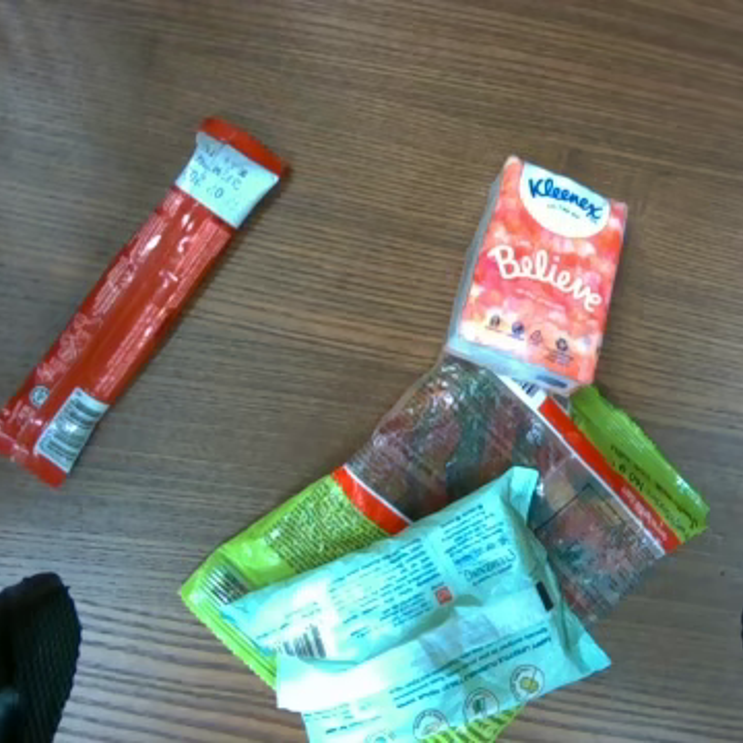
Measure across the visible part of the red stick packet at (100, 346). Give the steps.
Real span ≈ 15.2 cm
Edge pixels: (18, 462), (251, 136)
Span in the image = √((251 - 18)² + (462 - 136)²) = 401 px
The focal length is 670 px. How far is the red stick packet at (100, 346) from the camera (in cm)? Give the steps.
Distance from the camera = focal length · real span / span in the image = 670 · 15.2 / 401 = 25.4 cm
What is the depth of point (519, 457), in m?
0.257
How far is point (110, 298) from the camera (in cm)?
24.6
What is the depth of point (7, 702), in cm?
8.2
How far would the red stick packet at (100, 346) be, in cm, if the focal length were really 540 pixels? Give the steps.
Distance from the camera = focal length · real span / span in the image = 540 · 15.2 / 401 = 20.5 cm
